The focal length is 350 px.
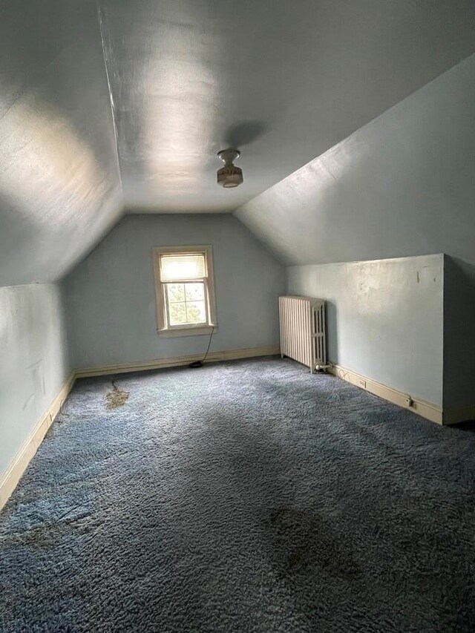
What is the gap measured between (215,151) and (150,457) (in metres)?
2.33

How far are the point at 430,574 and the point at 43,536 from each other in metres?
1.91

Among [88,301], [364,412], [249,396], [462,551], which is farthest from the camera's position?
[88,301]

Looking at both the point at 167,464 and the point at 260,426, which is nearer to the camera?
the point at 167,464

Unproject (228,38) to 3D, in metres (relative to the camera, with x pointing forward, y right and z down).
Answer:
(1.36, -0.03, -1.07)

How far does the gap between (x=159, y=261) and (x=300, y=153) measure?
292cm

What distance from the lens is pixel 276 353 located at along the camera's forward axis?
18.6ft

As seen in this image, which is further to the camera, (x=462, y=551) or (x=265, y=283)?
(x=265, y=283)

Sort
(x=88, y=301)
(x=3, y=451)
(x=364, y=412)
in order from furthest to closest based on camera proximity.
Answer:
(x=88, y=301), (x=364, y=412), (x=3, y=451)

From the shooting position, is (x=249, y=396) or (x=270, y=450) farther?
(x=249, y=396)

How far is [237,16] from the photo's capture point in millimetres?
1247

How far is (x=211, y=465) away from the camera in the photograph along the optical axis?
8.19 ft

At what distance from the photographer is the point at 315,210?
353 centimetres

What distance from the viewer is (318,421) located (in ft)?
10.3

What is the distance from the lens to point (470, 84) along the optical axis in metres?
1.60

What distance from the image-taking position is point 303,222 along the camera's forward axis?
155 inches

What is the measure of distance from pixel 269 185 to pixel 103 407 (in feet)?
9.49

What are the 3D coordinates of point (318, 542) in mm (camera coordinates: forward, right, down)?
(1745, 398, 1115)

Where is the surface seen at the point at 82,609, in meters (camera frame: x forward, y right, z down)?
(1.44, -0.63, 1.20)

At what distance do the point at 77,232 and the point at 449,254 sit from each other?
313 centimetres

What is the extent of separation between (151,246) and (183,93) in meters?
3.42

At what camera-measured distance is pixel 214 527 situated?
1.88 metres

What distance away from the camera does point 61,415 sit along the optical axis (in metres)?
3.58
